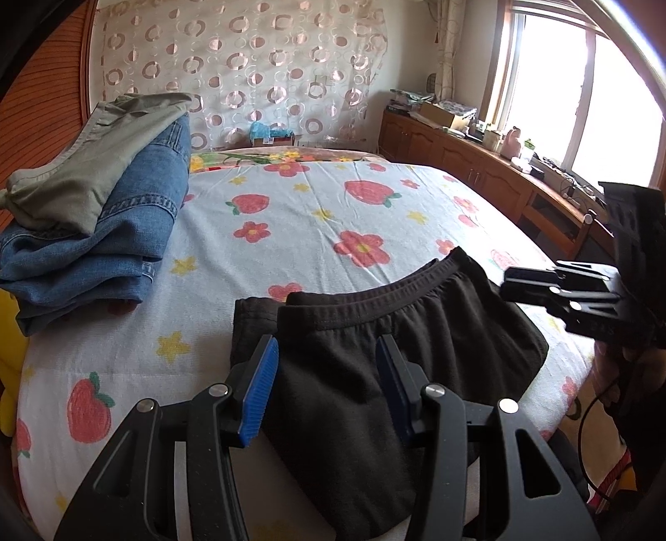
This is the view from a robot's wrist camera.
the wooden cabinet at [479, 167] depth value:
118.2 centimeters
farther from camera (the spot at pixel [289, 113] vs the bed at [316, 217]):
the spot at pixel [289, 113]
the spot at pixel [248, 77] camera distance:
132.2 centimeters
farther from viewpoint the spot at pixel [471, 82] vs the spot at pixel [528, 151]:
the spot at pixel [471, 82]
